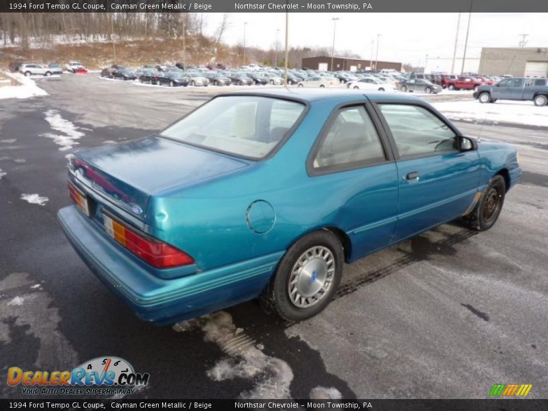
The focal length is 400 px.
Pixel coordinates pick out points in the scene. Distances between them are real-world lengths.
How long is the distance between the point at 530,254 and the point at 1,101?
76.9ft

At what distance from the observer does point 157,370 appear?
235cm

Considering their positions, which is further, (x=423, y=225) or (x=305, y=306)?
(x=423, y=225)

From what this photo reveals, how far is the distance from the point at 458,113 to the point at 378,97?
18213mm

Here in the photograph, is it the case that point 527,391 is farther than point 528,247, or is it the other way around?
point 528,247

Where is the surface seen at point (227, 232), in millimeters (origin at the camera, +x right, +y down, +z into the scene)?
(-257, 147, 2201)

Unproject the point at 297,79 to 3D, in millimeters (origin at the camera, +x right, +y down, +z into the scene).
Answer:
(2777, -14820, 46656)

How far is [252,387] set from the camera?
224cm

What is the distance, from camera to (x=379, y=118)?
3.14m

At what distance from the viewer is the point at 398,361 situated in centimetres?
247

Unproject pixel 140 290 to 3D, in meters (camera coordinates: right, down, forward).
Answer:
(-0.71, 0.45, 2.10)

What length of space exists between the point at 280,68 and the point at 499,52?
138 ft

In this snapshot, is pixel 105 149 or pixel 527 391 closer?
pixel 527 391

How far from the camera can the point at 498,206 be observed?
15.3 feet

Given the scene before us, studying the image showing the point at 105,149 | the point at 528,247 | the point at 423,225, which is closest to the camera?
the point at 105,149

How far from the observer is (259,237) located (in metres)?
2.32

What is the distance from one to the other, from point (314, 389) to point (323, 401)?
10 cm

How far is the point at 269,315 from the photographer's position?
9.39 feet

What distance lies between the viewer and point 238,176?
2.31 metres

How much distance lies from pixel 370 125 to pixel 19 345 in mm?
2875

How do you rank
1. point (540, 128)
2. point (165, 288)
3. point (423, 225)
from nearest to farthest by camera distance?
point (165, 288) < point (423, 225) < point (540, 128)

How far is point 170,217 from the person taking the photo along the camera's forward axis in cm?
205

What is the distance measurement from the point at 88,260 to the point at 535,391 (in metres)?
2.79
